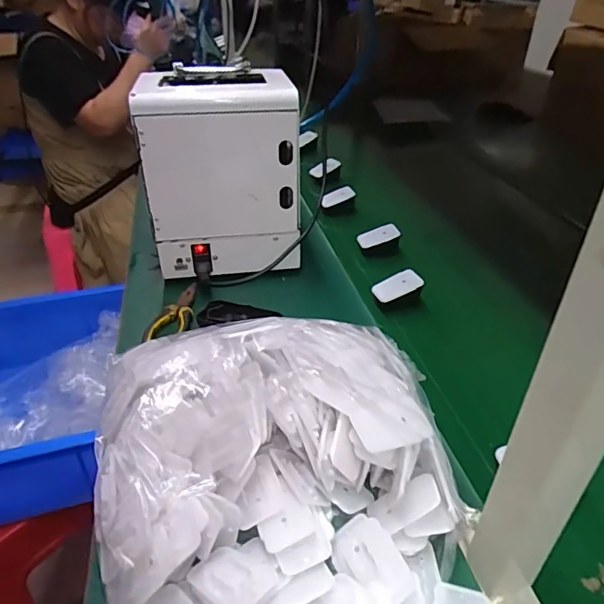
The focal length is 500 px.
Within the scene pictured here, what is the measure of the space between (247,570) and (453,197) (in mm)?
1614

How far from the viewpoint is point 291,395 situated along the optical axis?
45.5cm

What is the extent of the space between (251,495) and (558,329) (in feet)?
0.946

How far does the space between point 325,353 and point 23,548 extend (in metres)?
0.585

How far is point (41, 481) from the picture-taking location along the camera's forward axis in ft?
2.258

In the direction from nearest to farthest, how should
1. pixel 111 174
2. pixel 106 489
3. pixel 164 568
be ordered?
pixel 164 568
pixel 106 489
pixel 111 174

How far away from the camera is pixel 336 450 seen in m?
0.436

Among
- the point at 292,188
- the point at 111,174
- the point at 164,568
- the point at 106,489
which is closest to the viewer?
the point at 164,568

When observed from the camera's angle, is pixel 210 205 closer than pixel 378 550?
No

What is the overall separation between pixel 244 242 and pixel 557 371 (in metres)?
0.527

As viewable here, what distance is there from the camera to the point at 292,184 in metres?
0.703

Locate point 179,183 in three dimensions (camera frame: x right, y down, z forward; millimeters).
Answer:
(-168, -163, 682)

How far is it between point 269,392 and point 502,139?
4.893 feet

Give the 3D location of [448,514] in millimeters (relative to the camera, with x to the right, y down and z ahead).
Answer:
(119, 173, 402)

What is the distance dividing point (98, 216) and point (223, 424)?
3.993 feet

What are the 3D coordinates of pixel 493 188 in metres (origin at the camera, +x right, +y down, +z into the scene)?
(0.654, -0.388, 1.694)

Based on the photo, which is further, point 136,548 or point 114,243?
point 114,243

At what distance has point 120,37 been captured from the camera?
1.331 m

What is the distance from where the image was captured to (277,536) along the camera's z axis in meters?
0.403

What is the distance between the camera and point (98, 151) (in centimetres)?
133.9

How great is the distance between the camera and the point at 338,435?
444 millimetres

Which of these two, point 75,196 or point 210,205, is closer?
point 210,205

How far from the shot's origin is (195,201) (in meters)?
0.701
